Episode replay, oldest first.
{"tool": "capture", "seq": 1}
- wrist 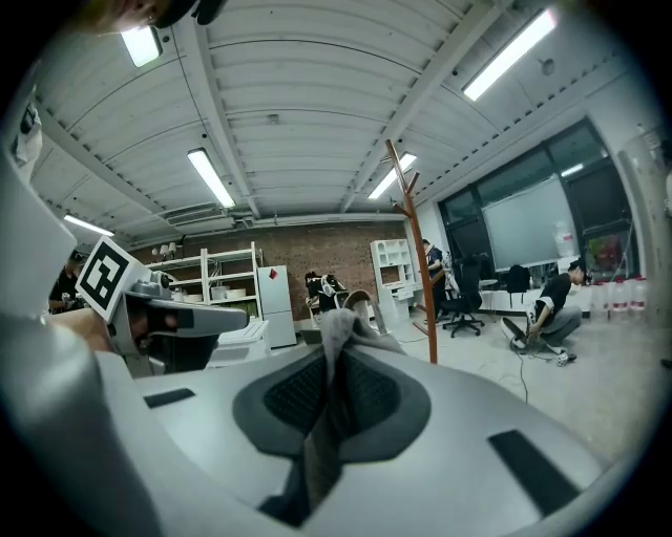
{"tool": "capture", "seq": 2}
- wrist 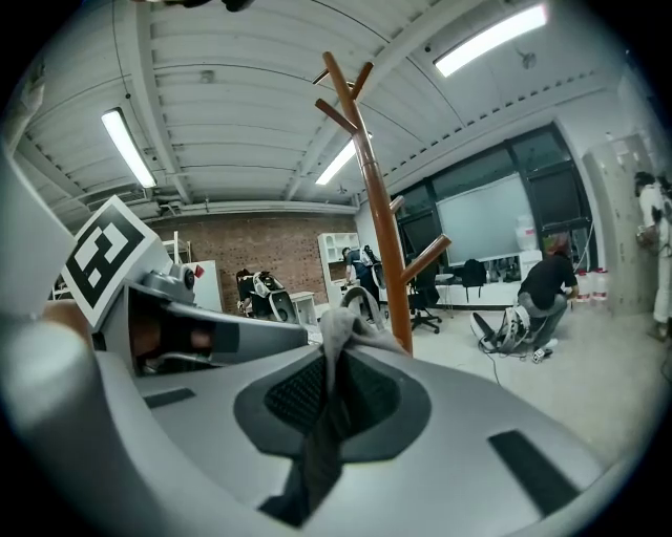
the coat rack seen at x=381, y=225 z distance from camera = 24 centimeters
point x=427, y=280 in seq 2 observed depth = 186 centimeters
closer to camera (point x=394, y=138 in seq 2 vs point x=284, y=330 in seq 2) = Point x=284, y=330 in seq 2
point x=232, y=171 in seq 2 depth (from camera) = 188 centimeters
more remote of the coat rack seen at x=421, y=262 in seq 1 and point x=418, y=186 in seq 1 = Point x=418, y=186 in seq 1
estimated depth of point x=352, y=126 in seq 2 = 23 centimeters
